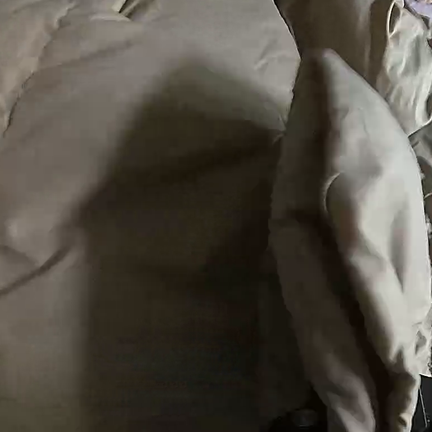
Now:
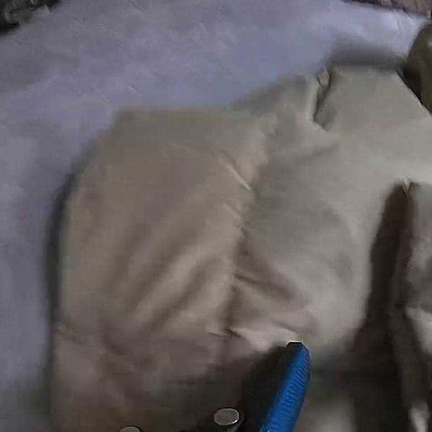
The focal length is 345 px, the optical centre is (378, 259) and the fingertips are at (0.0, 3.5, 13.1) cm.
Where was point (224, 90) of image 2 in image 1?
out of view
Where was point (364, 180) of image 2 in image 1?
[148, 94]
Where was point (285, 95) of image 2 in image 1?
out of view
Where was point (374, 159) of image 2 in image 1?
[176, 63]
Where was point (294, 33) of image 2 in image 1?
out of view
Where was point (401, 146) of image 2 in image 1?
[226, 50]
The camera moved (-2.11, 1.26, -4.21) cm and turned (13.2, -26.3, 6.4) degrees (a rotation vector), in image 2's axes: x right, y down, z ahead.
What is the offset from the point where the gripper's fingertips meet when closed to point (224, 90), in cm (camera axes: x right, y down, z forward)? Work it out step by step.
Same point in image 1: out of view, so can't triangulate
Depth ≈ 20.1 cm
Right of the camera ≈ -10.6 cm
Down from the camera ≈ -11.7 cm
From the fingertips = (right, down, depth) - fingertips = (-10.6, -11.7, 20.1) - (0.0, 3.5, 13.1) = (-10.6, -15.2, 7.0) cm
Between the fingers? no
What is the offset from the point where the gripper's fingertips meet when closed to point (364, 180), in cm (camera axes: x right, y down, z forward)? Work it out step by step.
Same point in image 1: (148, 94)
Lens distortion: too large to triangulate
Depth ≈ 15.3 cm
Right of the camera = (x - centre x) · depth / focal length = (364 - 378) · 15.3 / 345 = -0.6 cm
Down from the camera = (y - centre y) · depth / focal length = (180 - 259) · 15.3 / 345 = -3.5 cm
From the fingertips = (right, down, depth) - fingertips = (-0.6, -3.5, 15.3) - (0.0, 3.5, 13.1) = (-0.6, -7.0, 2.2) cm
Between the fingers? no
